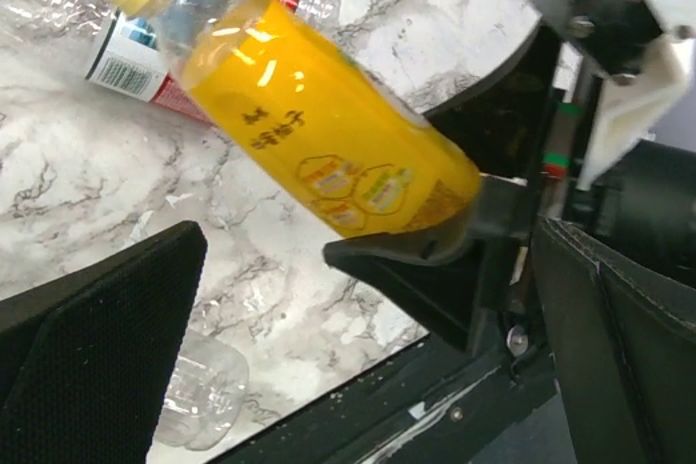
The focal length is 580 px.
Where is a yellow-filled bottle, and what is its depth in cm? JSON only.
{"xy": [340, 142], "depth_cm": 21.6}
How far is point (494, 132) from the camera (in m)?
0.270
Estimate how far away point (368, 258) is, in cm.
24.4
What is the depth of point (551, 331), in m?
0.135
